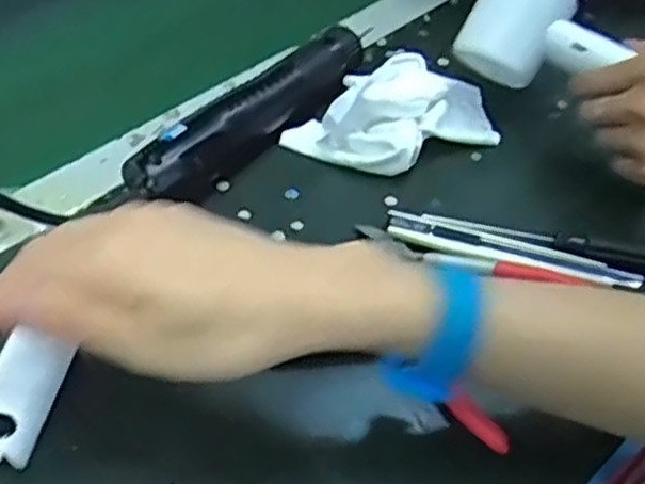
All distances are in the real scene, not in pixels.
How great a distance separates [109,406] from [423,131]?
259mm

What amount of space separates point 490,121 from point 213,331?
1.025ft

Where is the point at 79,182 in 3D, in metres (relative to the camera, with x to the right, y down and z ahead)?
(-0.151, -0.036, 0.465)

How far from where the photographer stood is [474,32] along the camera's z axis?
50.3 cm

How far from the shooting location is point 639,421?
32.0cm

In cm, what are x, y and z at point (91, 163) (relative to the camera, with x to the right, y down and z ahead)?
(-14.6, -4.9, 47.7)

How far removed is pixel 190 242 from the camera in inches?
11.10

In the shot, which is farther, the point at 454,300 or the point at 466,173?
the point at 466,173

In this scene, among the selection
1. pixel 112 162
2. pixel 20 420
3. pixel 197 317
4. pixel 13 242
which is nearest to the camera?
pixel 197 317

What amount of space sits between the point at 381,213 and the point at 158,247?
21.0 cm

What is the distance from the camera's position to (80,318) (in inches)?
10.85

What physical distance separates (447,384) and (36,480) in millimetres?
187

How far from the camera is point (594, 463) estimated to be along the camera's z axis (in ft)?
1.137

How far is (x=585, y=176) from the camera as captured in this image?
0.537m

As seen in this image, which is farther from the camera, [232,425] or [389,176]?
[389,176]

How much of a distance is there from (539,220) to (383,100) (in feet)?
0.431

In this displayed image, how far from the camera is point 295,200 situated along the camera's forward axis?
0.466 metres

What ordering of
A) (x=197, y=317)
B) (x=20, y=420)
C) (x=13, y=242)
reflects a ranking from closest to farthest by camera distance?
(x=197, y=317) < (x=20, y=420) < (x=13, y=242)

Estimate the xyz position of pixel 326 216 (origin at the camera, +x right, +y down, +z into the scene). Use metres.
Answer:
(0.002, -0.015, 0.455)

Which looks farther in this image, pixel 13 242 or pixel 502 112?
pixel 502 112

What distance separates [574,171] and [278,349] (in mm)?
336

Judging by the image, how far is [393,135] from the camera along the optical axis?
47.1 cm

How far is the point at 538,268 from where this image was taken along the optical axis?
0.423 m
